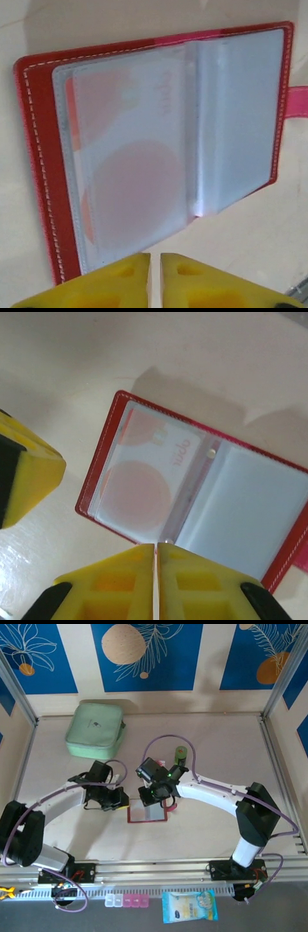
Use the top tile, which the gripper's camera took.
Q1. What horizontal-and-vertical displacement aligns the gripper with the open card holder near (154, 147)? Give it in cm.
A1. left by 0.0 centimetres, then up by 0.4 centimetres

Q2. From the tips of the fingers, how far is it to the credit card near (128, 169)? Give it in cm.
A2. ~6.0 centimetres

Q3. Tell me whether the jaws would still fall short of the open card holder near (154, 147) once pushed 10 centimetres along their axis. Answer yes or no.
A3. no

